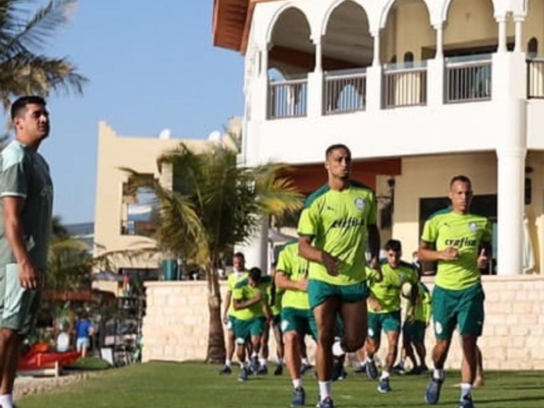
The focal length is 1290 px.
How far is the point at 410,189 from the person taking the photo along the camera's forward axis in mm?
34862

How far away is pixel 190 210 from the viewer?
3040 centimetres

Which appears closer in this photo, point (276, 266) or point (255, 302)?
point (276, 266)

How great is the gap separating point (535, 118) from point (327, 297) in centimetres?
2134

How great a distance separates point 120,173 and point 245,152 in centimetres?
3891

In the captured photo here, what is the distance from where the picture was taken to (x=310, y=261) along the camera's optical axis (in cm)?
991

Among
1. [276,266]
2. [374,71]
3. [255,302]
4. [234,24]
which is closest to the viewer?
[276,266]

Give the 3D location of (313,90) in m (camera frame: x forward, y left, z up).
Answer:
(32.65, -1.05, 2.88)

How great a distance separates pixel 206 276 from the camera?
1223 inches

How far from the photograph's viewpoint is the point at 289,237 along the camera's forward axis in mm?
38752

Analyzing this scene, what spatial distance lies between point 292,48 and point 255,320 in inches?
765

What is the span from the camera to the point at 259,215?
31824 millimetres

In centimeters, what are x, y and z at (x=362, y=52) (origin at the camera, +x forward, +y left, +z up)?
(3886, -273, 457)

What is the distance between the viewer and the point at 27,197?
349 inches

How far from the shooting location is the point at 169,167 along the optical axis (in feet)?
111

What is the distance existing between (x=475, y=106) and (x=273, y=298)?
12.0 metres

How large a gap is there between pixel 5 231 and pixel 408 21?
90.0 ft

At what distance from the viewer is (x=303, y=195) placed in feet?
112

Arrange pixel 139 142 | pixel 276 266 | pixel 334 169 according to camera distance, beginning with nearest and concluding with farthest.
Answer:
pixel 334 169
pixel 276 266
pixel 139 142

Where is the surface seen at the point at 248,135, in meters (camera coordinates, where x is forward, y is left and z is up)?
(33.51, 0.61, 1.76)

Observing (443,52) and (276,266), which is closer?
(276,266)

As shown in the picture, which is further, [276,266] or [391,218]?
[391,218]

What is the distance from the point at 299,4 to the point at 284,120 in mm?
3126
